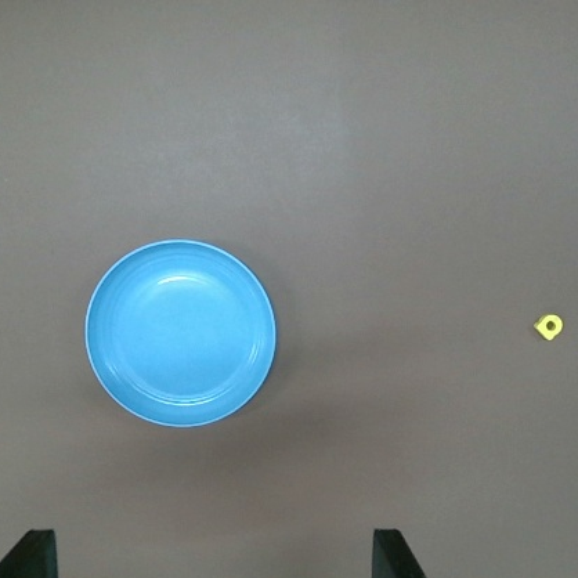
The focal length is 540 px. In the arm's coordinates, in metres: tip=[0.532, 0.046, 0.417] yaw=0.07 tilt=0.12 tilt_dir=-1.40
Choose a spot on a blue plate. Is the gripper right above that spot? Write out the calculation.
Blue plate: at (180, 314)
Where the gripper would land: (235, 315)
Gap right in the image ≈ -0.059 m
Gap up in the image ≈ 0.001 m
Image right, in the arm's axes = (cos(yaw), sin(yaw)) = (cos(0.07), sin(0.07)) = (0.998, 0.070)
Image up, in the arm's axes = (-sin(yaw), cos(yaw)) = (-0.070, 0.998)
Move = gap right * image right + gap up * image up = -0.059 * (0.998, 0.070) + 0.001 * (-0.070, 0.998) = (-0.059, -0.003) m
Target = tip + move = (0.532, 0.046) + (-0.059, -0.003) = (0.473, 0.043) m
Distance to move = sqrt((-0.059)^2 + (-0.003)^2) = 0.059 m
Lined up (within 0.02 m)? 0.059 >= 0.02, so no
